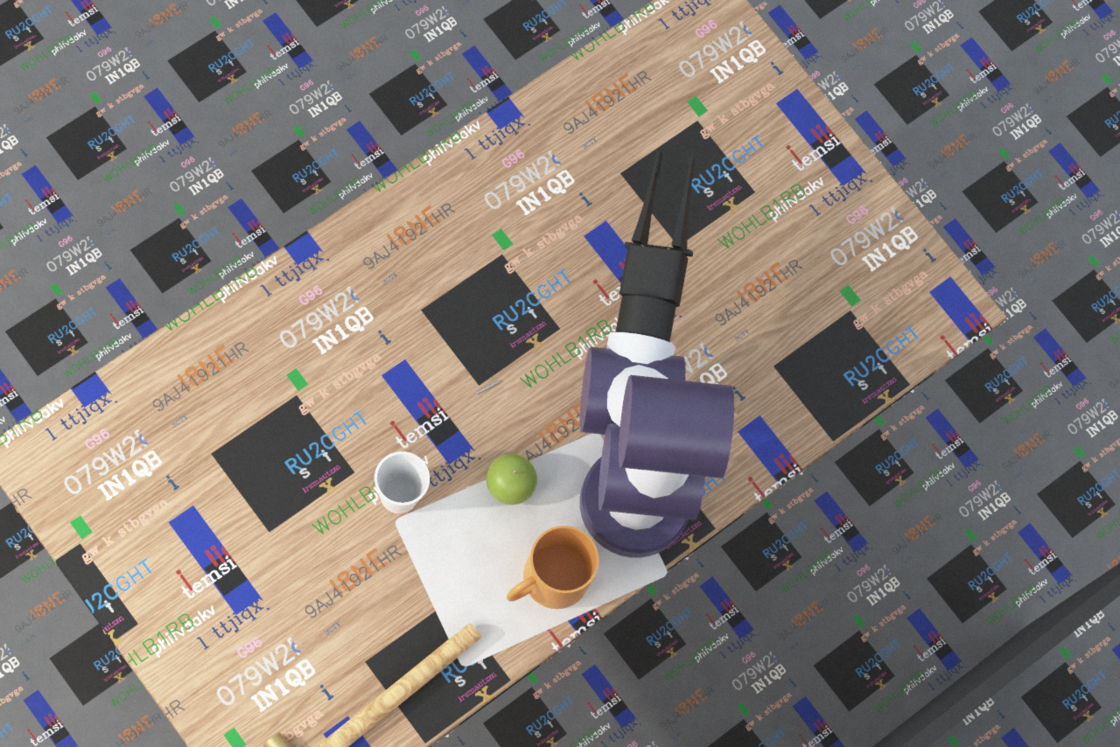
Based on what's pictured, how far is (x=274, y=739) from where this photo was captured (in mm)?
3073

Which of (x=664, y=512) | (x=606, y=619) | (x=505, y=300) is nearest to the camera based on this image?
(x=664, y=512)

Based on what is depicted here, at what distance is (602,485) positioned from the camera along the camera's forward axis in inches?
120.82

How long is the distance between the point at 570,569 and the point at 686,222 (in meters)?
0.469

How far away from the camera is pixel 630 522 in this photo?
10.376ft

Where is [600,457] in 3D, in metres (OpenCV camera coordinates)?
(0.053, 0.109, 3.214)

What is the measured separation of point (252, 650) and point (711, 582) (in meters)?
1.061

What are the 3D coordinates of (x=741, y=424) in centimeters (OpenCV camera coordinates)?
(23.9, 6.7, 328.0)

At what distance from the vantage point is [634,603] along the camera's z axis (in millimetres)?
3961

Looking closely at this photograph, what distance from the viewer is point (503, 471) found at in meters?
3.167

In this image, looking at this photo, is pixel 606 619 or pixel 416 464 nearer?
pixel 416 464

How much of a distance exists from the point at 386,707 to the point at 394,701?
0.49 inches

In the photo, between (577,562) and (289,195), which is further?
(289,195)

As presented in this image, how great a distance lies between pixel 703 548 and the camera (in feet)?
13.118

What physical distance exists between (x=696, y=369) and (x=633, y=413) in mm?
481

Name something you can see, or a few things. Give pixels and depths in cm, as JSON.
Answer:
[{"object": "mug", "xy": [558, 568], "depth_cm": 319.5}]

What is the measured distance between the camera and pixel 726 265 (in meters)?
3.343

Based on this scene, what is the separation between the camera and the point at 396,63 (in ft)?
13.733
